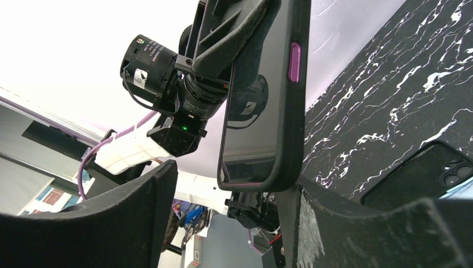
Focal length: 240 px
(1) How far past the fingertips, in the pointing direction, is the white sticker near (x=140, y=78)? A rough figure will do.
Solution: That'd be 0.15 m.
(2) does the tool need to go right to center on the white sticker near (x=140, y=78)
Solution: No.
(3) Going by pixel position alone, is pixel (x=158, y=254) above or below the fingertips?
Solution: In the image, pixel (x=158, y=254) is below the fingertips.
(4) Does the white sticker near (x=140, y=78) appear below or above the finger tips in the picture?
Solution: The white sticker near (x=140, y=78) appears above the finger tips in the picture.
